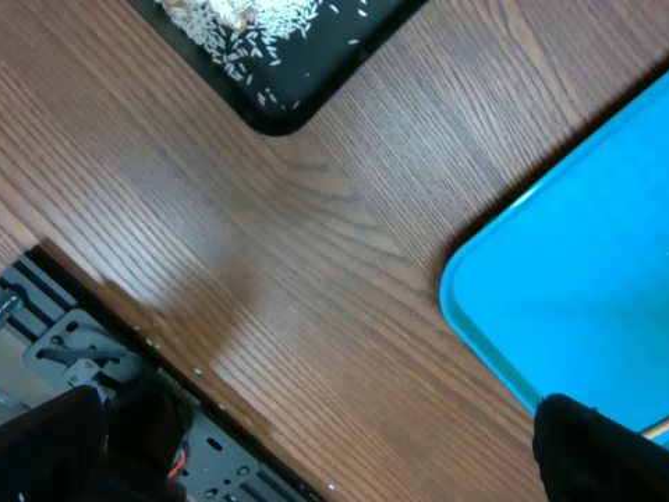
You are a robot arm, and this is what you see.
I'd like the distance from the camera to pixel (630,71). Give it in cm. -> 31.4 centimeters.
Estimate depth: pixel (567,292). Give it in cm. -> 36.4 centimeters.
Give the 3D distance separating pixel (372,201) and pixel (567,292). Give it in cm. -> 17.5 centimeters.
